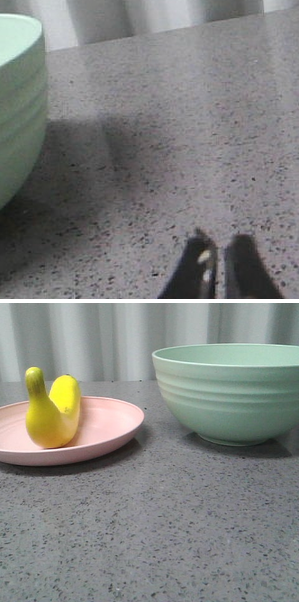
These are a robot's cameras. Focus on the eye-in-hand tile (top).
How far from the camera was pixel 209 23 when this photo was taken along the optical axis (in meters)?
0.625

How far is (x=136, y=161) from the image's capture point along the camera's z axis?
1.175 feet

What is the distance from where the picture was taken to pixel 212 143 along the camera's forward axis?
0.358 metres

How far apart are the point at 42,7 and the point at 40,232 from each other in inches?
15.49

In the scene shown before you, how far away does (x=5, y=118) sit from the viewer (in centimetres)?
25.9

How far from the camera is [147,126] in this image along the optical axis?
1.322 ft

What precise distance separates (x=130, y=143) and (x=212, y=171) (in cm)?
8.0

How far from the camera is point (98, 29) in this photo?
648 mm

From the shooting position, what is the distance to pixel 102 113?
443mm

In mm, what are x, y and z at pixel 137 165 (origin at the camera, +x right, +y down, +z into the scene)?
(-7, 10, 352)

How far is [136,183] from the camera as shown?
0.332m

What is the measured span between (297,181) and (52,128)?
212mm

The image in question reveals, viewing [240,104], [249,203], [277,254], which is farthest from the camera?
[240,104]

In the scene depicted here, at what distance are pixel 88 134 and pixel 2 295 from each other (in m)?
0.166

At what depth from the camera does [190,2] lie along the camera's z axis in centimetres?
61.9

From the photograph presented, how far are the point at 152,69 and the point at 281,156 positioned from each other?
0.227 meters

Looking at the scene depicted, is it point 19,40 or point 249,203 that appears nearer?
point 249,203

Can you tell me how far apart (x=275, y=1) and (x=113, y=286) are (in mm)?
456

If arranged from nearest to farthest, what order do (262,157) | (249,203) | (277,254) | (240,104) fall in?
(277,254) < (249,203) < (262,157) < (240,104)

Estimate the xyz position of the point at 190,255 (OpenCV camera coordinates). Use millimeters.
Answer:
(8, 20, 104)

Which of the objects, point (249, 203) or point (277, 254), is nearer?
point (277, 254)

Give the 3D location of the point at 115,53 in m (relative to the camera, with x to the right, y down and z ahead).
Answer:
(-0.036, -0.103, 0.592)

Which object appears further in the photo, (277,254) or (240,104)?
(240,104)
